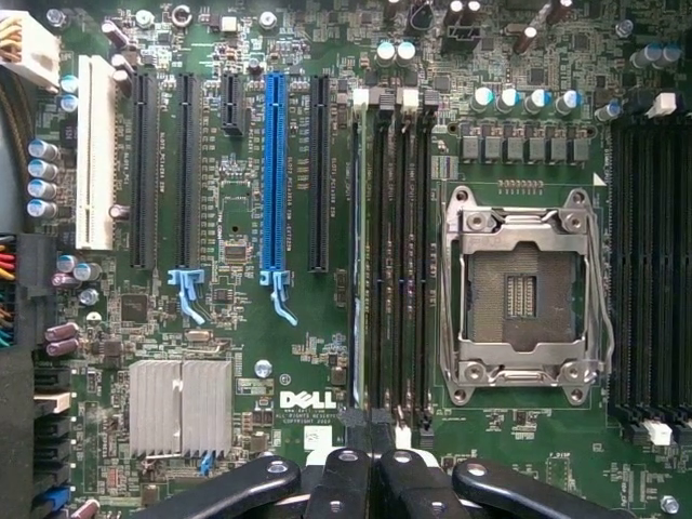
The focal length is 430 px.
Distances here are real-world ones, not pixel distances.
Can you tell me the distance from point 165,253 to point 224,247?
28 millimetres

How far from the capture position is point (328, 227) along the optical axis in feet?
0.657

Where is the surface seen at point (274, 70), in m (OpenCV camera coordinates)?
(-0.034, -0.093, 0.203)

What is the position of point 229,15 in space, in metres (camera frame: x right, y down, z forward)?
(-0.056, -0.120, 0.203)

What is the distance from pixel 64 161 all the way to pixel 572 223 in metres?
0.243

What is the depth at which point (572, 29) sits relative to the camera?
0.205 meters

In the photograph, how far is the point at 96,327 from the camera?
0.661ft

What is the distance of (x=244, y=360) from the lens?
0.664 ft

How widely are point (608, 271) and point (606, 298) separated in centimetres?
1.3

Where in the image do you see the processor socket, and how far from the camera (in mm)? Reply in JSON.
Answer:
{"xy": [528, 285], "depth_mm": 202}

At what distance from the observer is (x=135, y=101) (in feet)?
0.630

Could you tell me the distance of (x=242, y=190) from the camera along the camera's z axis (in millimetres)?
203

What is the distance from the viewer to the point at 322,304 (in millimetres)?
203

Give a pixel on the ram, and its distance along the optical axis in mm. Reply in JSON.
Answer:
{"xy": [359, 248], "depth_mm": 193}

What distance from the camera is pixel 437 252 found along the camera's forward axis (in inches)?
7.97

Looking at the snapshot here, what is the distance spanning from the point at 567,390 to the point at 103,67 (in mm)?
263
